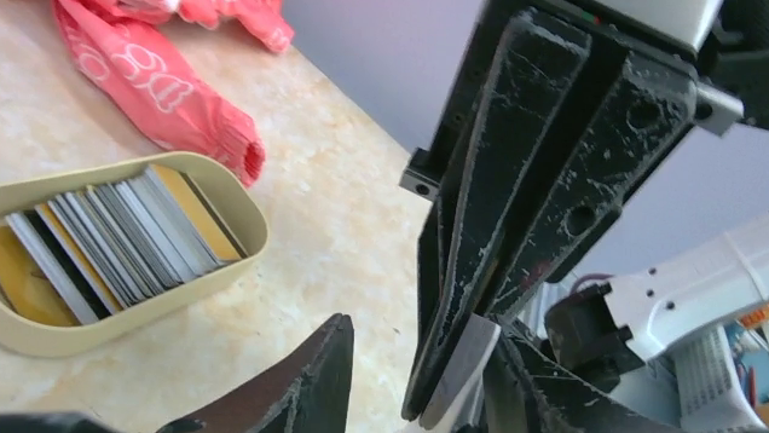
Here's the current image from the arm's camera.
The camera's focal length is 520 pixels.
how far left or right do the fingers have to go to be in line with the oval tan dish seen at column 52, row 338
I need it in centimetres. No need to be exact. 19 left
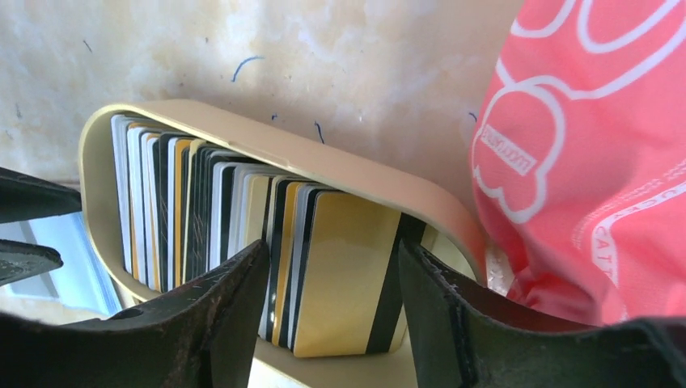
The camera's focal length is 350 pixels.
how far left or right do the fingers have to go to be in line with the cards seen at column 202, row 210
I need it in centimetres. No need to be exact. 6 left
